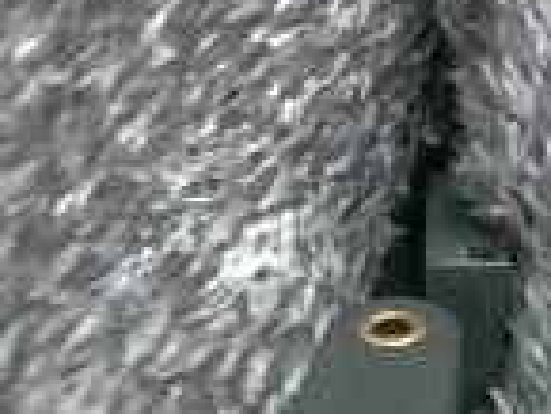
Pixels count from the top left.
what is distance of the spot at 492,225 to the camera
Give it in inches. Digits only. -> 3.5
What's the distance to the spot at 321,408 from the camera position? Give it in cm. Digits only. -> 6.7
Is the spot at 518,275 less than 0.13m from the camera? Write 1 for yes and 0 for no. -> 1
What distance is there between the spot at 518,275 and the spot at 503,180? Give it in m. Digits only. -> 0.010
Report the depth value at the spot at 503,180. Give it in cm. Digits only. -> 8.7
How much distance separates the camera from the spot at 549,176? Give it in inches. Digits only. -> 3.3
